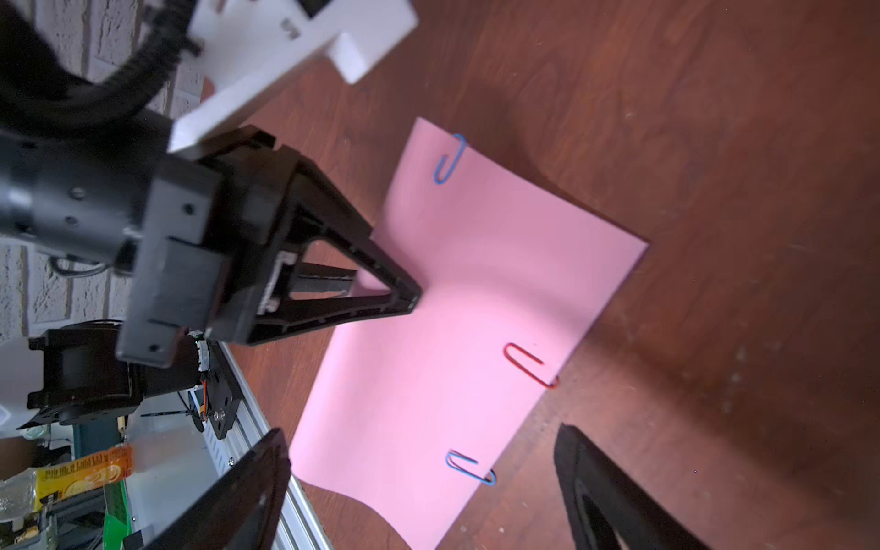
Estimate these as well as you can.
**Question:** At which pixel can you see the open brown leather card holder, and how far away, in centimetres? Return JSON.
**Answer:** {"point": null, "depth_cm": null}

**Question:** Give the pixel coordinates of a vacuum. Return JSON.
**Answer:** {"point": null}

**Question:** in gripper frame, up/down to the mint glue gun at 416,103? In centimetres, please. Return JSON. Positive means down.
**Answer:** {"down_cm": null}

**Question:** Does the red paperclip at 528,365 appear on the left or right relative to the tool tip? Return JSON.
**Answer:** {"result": "right"}

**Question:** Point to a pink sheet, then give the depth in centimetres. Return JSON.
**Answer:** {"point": [475, 285], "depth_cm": 16.4}

